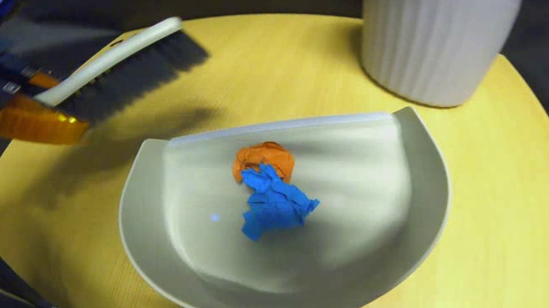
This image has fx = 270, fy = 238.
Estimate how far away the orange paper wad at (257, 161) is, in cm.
19.4
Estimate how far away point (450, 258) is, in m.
0.18
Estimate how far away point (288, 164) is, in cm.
18.3
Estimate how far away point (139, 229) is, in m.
0.15
